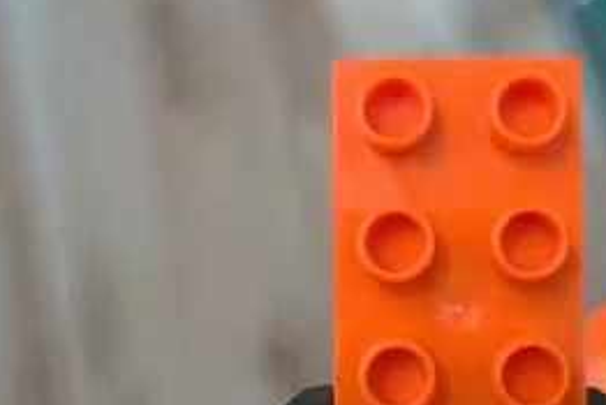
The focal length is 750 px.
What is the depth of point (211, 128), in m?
0.240
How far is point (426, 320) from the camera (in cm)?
9.0
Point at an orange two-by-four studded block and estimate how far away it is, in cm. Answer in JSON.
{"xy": [459, 225], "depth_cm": 9.0}
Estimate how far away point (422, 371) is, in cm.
8.9
